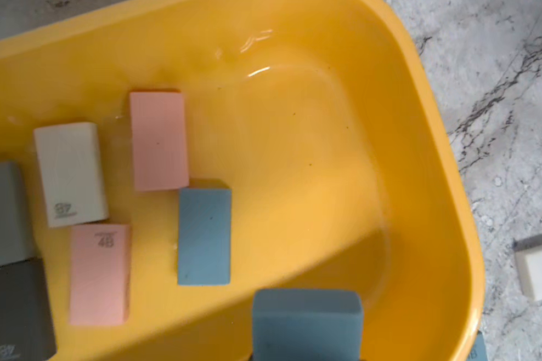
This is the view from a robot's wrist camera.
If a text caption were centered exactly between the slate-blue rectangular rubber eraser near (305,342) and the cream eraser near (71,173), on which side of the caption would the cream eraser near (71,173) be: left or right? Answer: left
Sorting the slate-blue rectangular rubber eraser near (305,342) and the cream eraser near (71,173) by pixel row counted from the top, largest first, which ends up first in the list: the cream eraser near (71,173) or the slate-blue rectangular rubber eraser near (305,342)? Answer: the slate-blue rectangular rubber eraser
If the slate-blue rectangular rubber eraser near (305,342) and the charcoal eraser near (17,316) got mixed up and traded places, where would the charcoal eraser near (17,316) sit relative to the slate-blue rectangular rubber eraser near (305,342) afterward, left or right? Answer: right
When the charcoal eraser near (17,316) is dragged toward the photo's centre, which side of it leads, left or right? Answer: right
